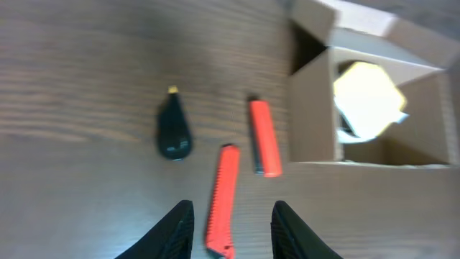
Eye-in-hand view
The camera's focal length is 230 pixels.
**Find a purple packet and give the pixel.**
Not in view.

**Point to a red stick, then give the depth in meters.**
(223,198), 0.304m

